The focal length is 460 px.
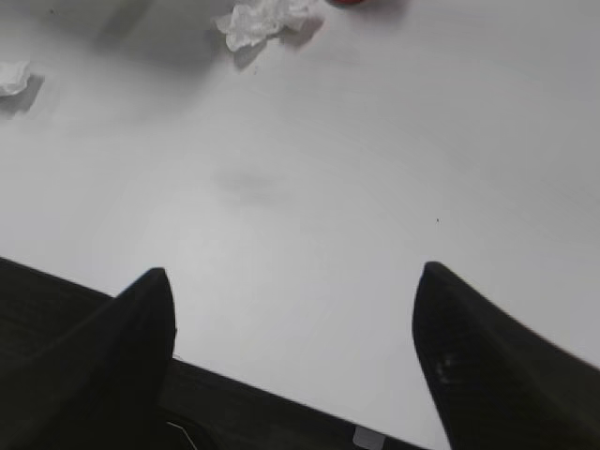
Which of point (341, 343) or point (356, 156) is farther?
point (356, 156)

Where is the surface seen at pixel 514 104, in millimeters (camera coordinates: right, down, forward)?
(185, -90, 404)

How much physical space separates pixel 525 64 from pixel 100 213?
1.271 feet

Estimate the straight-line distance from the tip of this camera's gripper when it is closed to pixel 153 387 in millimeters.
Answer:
39

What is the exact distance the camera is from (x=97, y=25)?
0.420 metres

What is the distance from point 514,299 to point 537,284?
0.022 m

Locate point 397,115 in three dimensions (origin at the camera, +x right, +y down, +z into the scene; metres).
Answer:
(0.082, -0.079, 0.393)

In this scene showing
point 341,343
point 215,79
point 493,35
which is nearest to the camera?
point 341,343

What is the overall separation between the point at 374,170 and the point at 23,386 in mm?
321

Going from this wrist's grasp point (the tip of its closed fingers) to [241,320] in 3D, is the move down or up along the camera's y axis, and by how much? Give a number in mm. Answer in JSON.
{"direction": "down", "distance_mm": 51}

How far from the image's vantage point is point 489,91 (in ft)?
1.343

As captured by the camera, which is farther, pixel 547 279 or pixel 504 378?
pixel 547 279

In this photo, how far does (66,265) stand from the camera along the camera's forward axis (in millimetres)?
325

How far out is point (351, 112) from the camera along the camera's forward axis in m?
0.393

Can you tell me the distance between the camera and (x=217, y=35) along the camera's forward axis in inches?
16.62

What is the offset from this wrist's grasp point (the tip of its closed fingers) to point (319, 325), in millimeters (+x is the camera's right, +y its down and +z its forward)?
(13, 55, 193)

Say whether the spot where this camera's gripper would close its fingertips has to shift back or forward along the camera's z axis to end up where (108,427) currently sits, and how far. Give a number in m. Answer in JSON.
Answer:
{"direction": "back", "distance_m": 0.039}

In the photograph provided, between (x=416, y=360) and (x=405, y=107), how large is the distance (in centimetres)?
20.9

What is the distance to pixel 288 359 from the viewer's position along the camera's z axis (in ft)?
0.997

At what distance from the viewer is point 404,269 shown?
0.335m

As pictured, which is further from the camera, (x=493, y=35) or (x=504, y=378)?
(x=493, y=35)

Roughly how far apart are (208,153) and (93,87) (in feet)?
0.390

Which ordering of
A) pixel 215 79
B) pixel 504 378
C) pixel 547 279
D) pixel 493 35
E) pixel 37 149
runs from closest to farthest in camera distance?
1. pixel 504 378
2. pixel 547 279
3. pixel 37 149
4. pixel 215 79
5. pixel 493 35

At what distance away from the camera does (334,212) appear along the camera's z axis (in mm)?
352

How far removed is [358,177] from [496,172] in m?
0.112

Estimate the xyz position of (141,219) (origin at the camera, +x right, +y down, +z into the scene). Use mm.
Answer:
(-119, 9, 343)

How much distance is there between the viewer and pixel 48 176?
0.355 metres
